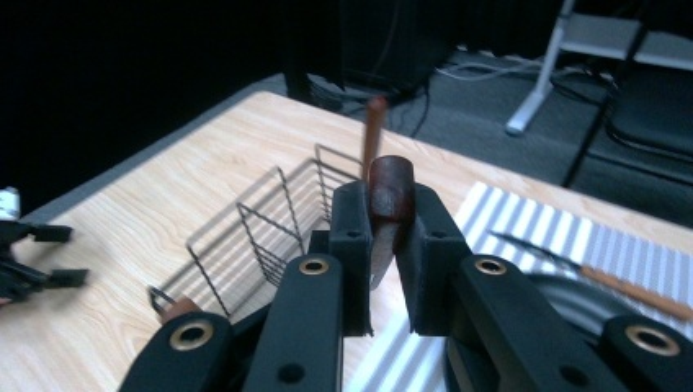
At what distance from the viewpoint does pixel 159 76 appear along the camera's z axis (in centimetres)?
133.7

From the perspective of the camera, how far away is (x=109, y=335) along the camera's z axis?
0.393 m

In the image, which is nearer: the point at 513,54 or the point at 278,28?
the point at 278,28

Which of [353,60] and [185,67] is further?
[353,60]

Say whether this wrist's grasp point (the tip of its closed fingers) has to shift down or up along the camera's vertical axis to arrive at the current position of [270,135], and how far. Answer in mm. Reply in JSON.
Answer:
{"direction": "up", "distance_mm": 113}

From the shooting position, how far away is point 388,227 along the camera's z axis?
0.290 ft

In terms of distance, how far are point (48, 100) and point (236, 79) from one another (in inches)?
29.64

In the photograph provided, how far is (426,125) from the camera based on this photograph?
168.0 centimetres

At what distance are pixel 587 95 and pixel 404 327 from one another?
188.9 centimetres

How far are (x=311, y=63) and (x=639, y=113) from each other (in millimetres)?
1266

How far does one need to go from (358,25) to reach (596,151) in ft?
3.729

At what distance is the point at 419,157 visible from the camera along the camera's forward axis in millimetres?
566

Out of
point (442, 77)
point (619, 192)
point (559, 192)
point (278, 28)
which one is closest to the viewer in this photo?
point (559, 192)

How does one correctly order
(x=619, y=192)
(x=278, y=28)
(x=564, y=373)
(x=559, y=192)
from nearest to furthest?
(x=564, y=373) < (x=559, y=192) < (x=619, y=192) < (x=278, y=28)

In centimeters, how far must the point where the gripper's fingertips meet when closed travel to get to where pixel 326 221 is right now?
36.8

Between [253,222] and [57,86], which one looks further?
[57,86]

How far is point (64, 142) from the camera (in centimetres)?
112.9

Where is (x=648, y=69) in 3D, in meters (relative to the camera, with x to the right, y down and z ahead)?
(0.901, -0.377, 1.052)

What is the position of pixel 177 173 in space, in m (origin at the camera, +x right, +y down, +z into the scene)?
(-0.278, -0.036, 0.585)

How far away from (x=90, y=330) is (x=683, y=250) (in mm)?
686

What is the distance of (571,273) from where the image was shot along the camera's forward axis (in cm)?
39.8

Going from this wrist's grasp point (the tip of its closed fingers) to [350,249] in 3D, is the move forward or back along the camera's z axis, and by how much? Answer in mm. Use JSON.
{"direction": "back", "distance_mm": 37}

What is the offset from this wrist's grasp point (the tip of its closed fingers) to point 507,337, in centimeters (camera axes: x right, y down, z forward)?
(1.5, 1.4, -6.0)

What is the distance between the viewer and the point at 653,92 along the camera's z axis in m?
0.959

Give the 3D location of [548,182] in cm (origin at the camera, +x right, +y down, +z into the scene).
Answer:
(77.1, -5.1, 134.7)

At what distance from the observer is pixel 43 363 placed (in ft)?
1.233

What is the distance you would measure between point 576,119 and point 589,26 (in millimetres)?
427
